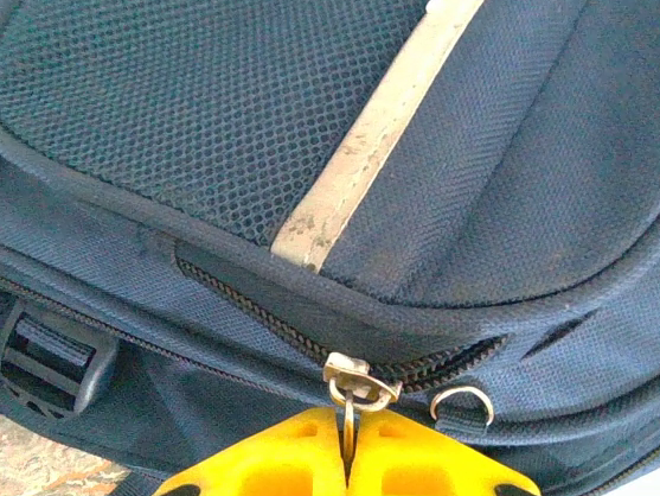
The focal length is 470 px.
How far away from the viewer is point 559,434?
0.097 meters

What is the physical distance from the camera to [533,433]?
96mm

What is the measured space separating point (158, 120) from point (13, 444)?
0.172 meters

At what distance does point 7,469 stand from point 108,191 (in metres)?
0.167

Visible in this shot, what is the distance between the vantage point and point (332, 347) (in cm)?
8.1

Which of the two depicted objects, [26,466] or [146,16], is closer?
[146,16]

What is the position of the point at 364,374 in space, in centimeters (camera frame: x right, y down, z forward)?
(0.6, 2.1, 7.7)

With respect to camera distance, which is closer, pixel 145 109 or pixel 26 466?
pixel 145 109

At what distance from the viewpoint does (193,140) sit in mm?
86

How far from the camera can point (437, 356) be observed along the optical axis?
0.078 m

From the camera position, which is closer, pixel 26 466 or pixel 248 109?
pixel 248 109

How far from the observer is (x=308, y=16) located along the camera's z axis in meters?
0.095

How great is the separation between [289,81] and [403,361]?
2.20 inches

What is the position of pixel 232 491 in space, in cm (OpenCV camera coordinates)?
(-1.3, 3.4, 6.3)

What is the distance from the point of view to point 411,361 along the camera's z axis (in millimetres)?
79

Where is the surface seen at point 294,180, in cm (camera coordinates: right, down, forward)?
(-0.6, -1.2, 8.2)

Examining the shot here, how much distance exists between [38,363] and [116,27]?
102 millimetres

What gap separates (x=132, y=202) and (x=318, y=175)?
33 millimetres

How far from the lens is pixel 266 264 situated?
3.00 inches

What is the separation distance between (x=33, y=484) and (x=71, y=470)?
1.5 cm

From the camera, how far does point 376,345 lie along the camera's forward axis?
0.079m
